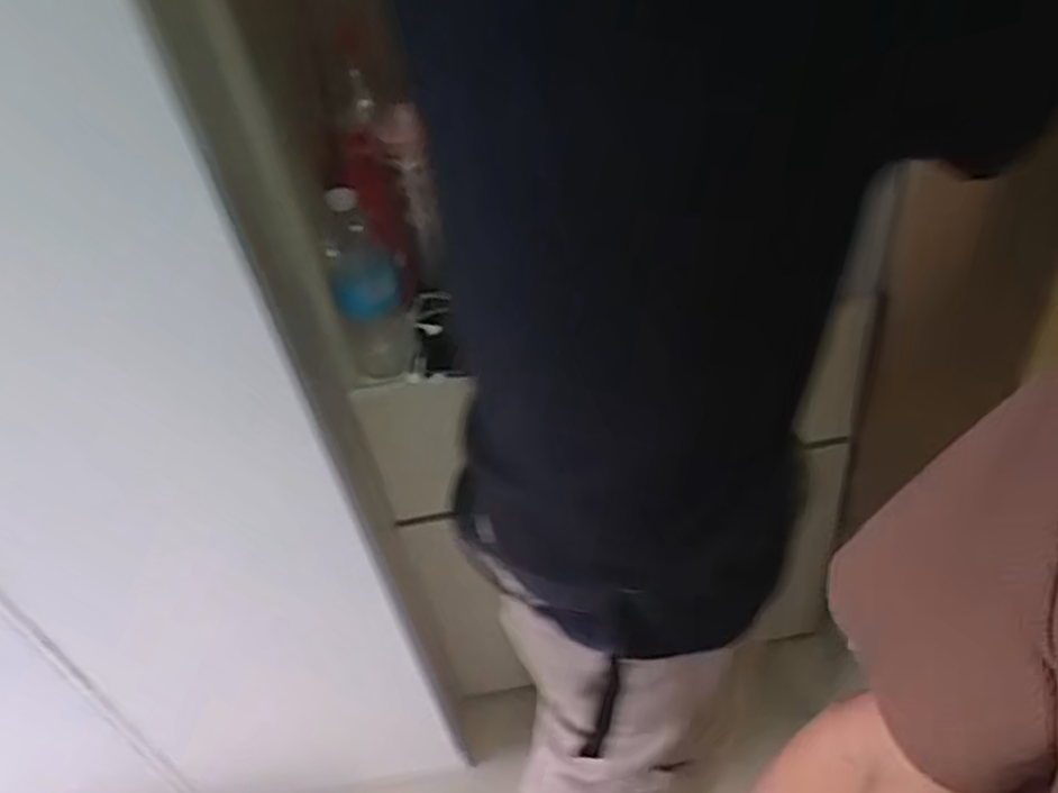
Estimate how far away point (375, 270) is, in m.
0.95
